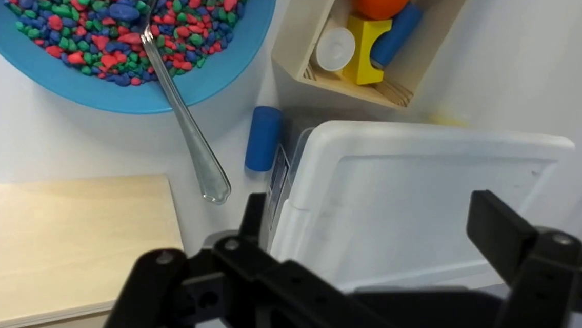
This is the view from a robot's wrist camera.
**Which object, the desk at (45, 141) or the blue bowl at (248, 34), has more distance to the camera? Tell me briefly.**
The desk is more distant.

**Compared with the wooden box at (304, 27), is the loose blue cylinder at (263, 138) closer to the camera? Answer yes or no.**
No

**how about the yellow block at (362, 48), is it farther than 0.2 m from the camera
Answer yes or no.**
Yes

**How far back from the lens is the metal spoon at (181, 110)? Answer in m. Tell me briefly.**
The metal spoon at (181, 110) sits about 0.269 m away.

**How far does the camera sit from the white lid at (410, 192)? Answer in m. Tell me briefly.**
The depth is 0.341 m.

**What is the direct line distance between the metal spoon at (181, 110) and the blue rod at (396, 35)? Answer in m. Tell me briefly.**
roughly 0.210 m

